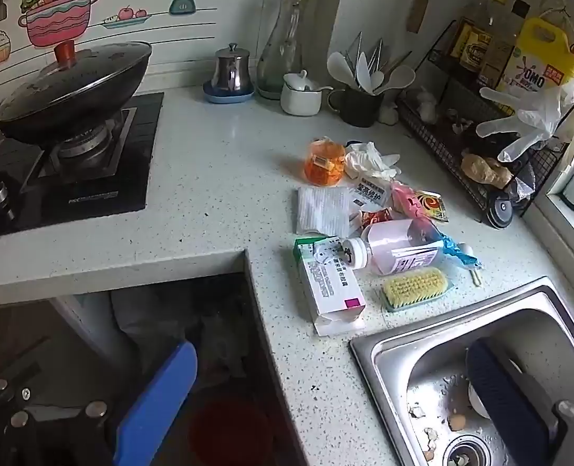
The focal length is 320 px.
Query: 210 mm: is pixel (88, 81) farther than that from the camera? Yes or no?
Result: yes
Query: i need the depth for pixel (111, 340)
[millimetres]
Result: roughly 661 mm
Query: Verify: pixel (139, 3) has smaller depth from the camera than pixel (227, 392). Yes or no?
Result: yes
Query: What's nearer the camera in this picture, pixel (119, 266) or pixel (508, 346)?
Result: pixel (119, 266)
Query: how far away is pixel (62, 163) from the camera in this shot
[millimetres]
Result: roughly 474 mm
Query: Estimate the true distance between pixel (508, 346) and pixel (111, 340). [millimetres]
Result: roughly 860 mm
